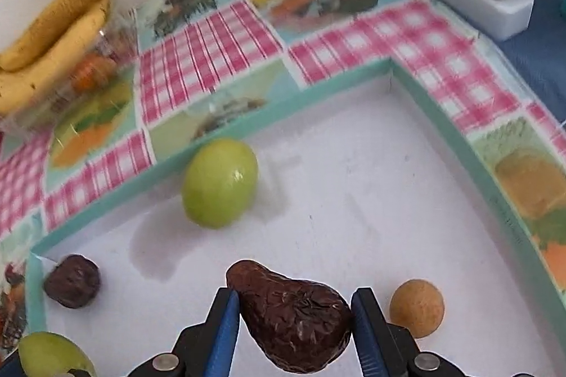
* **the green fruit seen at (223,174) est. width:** 1.6 inches
